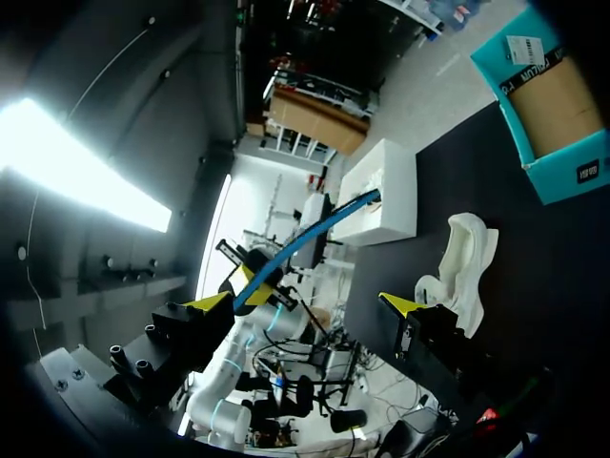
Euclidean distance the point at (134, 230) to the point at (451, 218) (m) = 3.77
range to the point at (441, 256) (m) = 0.43
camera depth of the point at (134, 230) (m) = 2.45
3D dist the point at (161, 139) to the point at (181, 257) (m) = 2.90
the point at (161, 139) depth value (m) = 2.55
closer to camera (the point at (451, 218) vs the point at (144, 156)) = point at (451, 218)
